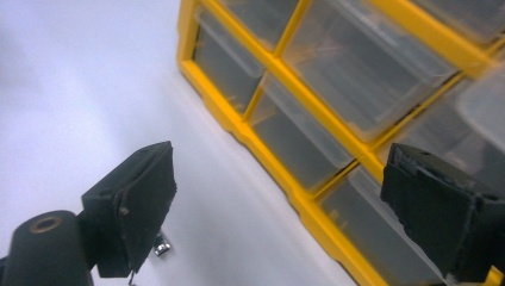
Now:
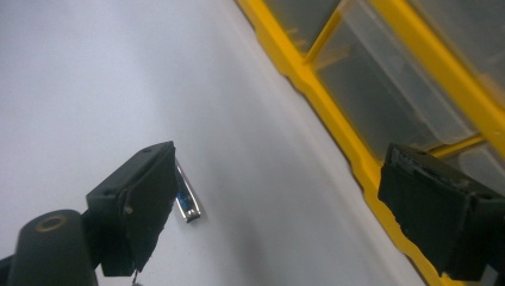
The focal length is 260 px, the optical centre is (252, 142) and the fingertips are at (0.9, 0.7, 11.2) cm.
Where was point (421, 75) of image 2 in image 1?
[317, 125]
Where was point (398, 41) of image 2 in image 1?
[300, 104]
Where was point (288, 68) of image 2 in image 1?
[231, 125]
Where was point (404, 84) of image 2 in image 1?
[309, 132]
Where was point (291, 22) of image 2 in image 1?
[229, 91]
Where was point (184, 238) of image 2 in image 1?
[155, 272]
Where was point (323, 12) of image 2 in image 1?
[251, 86]
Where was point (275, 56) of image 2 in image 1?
[220, 117]
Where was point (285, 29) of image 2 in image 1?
[225, 96]
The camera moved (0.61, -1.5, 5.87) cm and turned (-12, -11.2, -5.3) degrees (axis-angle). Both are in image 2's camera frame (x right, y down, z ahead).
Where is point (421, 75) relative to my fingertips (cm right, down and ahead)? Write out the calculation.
Match in image 1: (317, 125)
Lens distortion: small
Corrected for the turn = (317, 125) rotated by (12, 11.2, 5.3) degrees = (382, 75)
Disparity in x = 382 - 421 = -39 px
Pixels from centre = 382 - 252 = 130 px
Depth = (focal length * move right - pixels from centre * move ahead) / disparity = (260 * 0.61 - 130 * 5.87) / (-39) = (158.6 - 763.1) / (-39) = -604.5 / (-39) = 15.5 cm
Right of the camera = (x - centre x) * depth / focal length = (421 - 252) * 15.5 / 260 = 10.1 cm
Down from the camera = (y - centre y) * depth / focal length = (75 - 142) * 15.5 / 260 = -4.0 cm
From the fingertips = (right, down, depth) - fingertips = (10.1, -4.0, 15.5) - (0.9, 0.7, 11.2) = (9.2, -4.7, 4.3) cm
Would the fingertips close on that exact spot? no
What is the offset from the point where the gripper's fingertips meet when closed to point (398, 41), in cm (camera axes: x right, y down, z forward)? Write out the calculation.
Match in image 1: (300, 104)
Lens distortion: small
Corrected for the turn = (300, 104) rotated by (12, 11.2, 5.3) degrees = (366, 49)
Disparity in x = 366 - 398 = -32 px
Pixels from centre = 366 - 252 = 114 px
Depth = (focal length * move right - pixels from centre * move ahead) / disparity = (260 * 0.61 - 114 * 5.87) / (-32) = (158.6 - 669.18) / (-32) = -510.58 / (-32) = 16.0 cm
Right of the camera = (x - centre x) * depth / focal length = (398 - 252) * 16.0 / 260 = 9.0 cm
Down from the camera = (y - centre y) * depth / focal length = (41 - 142) * 16.0 / 260 = -6.2 cm
From the fingertips = (right, down, depth) - fingertips = (9.0, -6.2, 16.0) - (0.9, 0.7, 11.2) = (8.1, -6.9, 4.8) cm
Would the fingertips close on that exact spot? no
